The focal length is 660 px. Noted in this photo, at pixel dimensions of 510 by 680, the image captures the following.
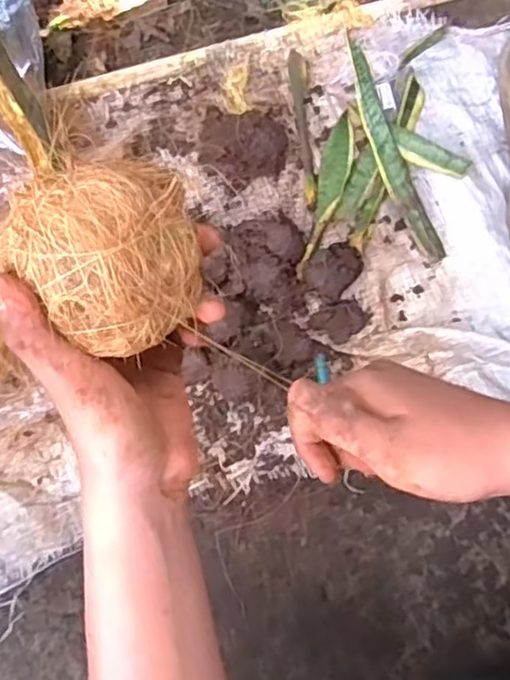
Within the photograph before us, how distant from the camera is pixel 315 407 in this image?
331 millimetres

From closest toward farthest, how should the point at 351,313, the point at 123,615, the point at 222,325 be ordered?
1. the point at 123,615
2. the point at 222,325
3. the point at 351,313

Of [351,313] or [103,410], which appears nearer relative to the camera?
[103,410]

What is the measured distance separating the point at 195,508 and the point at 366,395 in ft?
1.200

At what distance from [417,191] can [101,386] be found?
0.547 m

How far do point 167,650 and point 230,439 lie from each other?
14.40 inches

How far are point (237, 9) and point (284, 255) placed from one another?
1.066 ft

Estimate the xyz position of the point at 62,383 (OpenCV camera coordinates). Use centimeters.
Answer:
(-8.1, 1.7, 27.6)

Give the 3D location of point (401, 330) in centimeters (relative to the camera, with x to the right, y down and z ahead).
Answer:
(15.1, -1.3, 69.9)

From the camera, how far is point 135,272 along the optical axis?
264 millimetres

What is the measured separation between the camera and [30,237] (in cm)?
26.0

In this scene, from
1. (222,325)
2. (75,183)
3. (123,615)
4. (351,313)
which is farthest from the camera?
(351,313)

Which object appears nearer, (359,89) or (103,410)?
(103,410)

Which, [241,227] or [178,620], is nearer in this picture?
[178,620]

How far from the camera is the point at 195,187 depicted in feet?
2.366

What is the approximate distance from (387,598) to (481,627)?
0.089 metres

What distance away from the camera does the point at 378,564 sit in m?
0.684

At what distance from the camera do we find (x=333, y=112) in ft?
2.453

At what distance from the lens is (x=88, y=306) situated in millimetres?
269

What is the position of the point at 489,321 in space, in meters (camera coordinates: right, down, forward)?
(0.246, -0.023, 0.714)

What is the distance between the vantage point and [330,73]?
0.755m

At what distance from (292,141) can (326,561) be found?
442mm

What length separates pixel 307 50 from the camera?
75.1 centimetres
